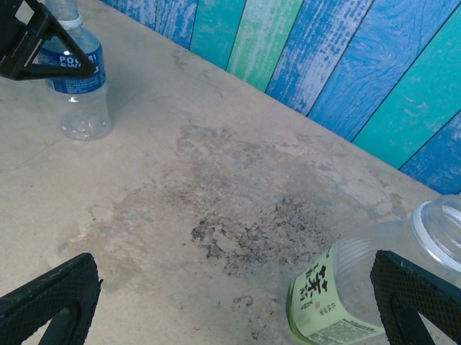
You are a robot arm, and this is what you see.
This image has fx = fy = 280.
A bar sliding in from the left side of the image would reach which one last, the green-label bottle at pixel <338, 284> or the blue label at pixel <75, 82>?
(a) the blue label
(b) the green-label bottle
b
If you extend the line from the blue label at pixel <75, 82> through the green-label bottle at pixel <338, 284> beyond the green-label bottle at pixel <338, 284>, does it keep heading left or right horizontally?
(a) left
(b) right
b
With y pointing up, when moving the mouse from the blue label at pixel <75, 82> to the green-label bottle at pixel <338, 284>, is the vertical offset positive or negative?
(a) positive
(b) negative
b
